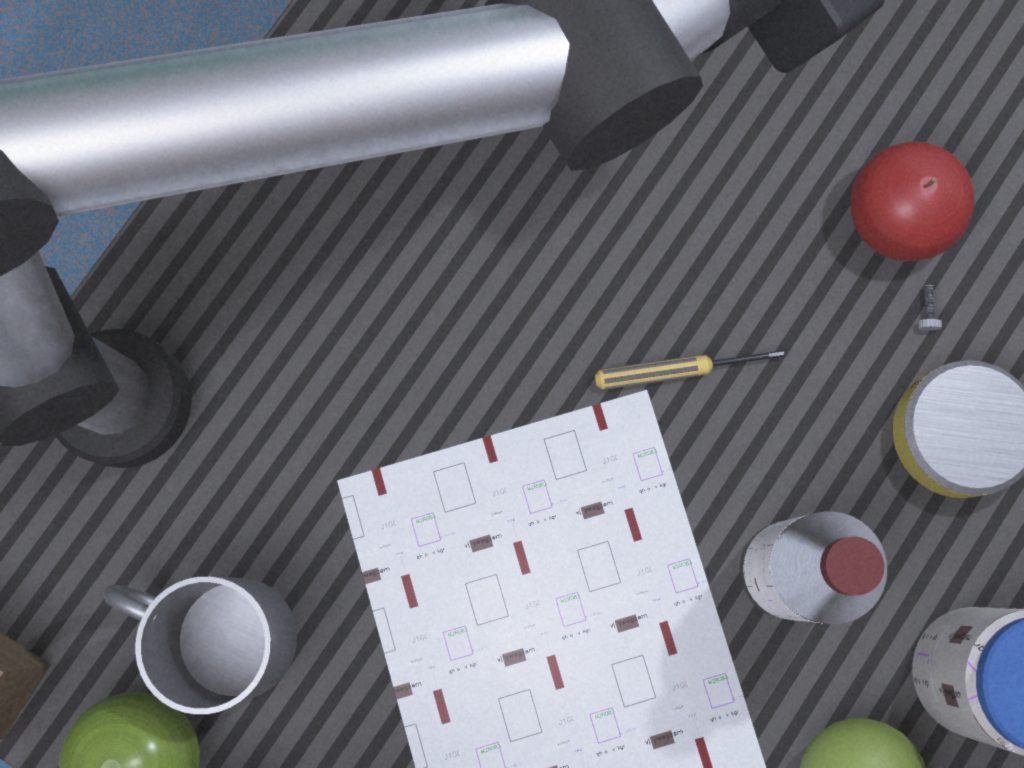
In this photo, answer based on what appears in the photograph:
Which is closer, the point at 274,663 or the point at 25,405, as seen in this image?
the point at 25,405

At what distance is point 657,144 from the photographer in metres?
0.862

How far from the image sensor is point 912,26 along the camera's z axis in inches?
34.43

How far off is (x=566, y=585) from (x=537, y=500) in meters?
0.057

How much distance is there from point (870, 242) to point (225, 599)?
0.470 m

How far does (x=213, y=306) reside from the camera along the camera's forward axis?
2.772 feet

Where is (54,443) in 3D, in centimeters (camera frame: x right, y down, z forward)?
(-29.8, 3.9, 83.1)

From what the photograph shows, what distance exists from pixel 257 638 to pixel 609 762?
0.770 ft

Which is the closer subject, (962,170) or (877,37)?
(962,170)

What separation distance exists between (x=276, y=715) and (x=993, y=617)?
1.428 feet

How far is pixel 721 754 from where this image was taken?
79.8 centimetres

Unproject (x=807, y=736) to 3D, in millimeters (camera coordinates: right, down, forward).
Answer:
(185, 221, 800)

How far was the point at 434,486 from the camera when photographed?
825 millimetres

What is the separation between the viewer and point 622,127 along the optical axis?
1.704 feet

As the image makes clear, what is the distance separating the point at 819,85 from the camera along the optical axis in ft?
2.848

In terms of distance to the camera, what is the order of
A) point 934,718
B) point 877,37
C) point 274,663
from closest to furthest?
point 274,663
point 934,718
point 877,37

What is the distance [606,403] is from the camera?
0.833m
